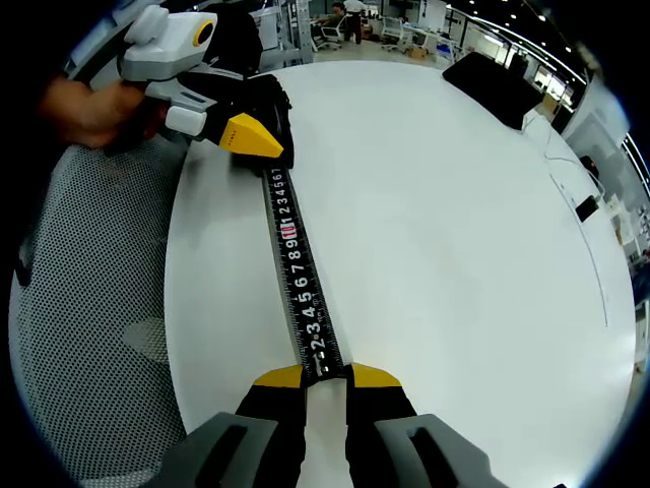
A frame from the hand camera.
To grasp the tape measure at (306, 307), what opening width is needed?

0.9 inches

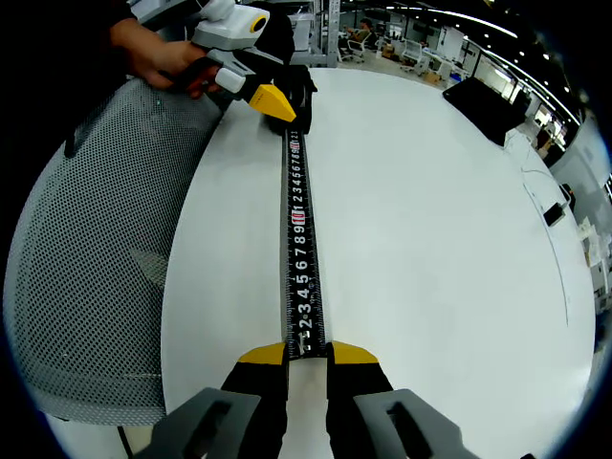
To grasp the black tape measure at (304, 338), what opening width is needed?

1.0 inches

